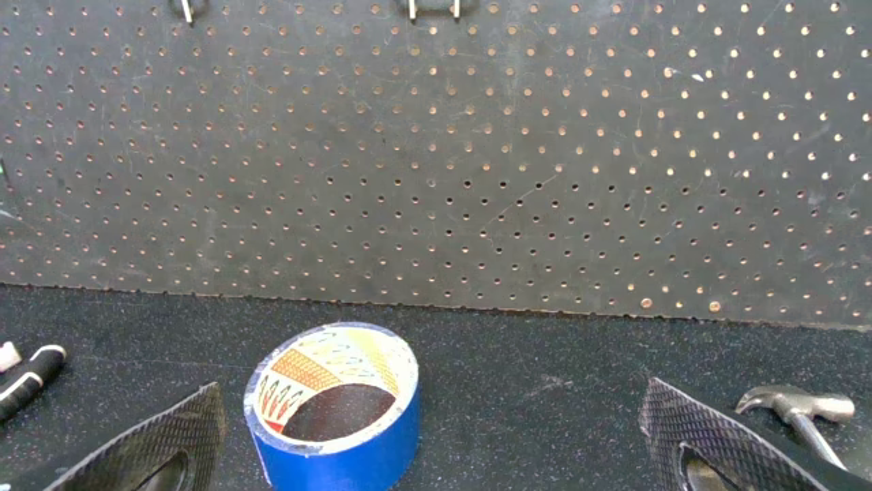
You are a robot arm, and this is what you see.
The hand is nearer to either the blue tape roll at 334,407 or the pegboard at 547,162, and that one is the blue tape roll.
Ignoring sideways offset, the hammer at 799,407 is ahead of the fingertips along the approach axis by 11.3 cm.
In the wrist camera image, the vertical offset of the hammer at 799,407 from the gripper's pointing line is 12.7 cm down.
The left/right gap between the gripper fingers and the hammer at 799,407 measures 20.9 cm to the right.
